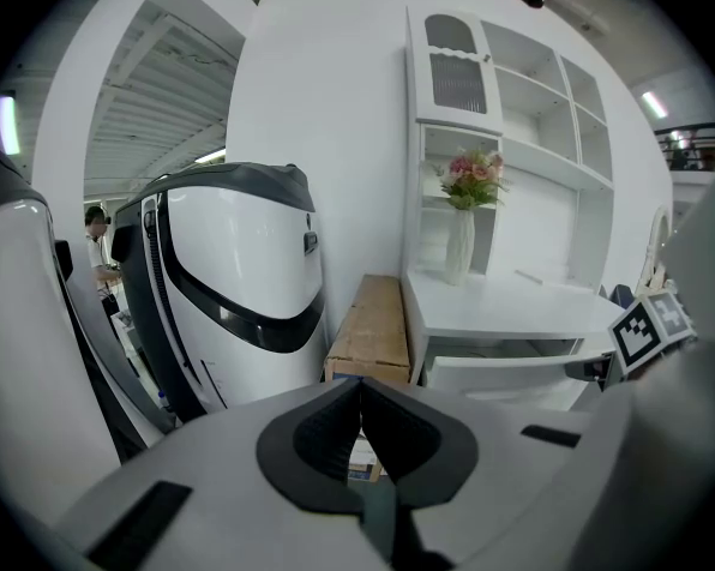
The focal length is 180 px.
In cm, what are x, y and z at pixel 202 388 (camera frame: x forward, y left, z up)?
(39.2, 45.9, -29.8)

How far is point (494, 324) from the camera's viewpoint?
0.277 m

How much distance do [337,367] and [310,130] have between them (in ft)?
3.273

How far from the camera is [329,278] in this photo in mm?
931

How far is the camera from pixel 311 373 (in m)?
0.536

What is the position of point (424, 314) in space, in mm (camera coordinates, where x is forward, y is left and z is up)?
(315, -121, -53)

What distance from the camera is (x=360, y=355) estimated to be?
0.313 m

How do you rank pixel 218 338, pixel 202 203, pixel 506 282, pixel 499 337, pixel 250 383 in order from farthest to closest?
pixel 506 282 > pixel 250 383 > pixel 218 338 > pixel 202 203 > pixel 499 337

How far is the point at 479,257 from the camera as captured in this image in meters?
0.594

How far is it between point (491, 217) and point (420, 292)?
1.313 ft

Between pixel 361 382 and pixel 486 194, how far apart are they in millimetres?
510

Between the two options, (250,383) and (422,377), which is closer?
(422,377)

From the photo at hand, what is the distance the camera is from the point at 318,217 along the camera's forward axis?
0.844m

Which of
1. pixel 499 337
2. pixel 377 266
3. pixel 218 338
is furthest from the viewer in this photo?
pixel 377 266

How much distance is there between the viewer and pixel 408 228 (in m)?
0.653

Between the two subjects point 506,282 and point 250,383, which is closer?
point 250,383

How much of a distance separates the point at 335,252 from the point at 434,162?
623mm

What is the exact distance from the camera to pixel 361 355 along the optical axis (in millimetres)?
313

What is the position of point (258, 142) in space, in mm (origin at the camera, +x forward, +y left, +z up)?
(757, 523, 767)

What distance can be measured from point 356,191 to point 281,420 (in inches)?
34.05

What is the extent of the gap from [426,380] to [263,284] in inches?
15.66

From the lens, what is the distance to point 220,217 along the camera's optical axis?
0.999 ft
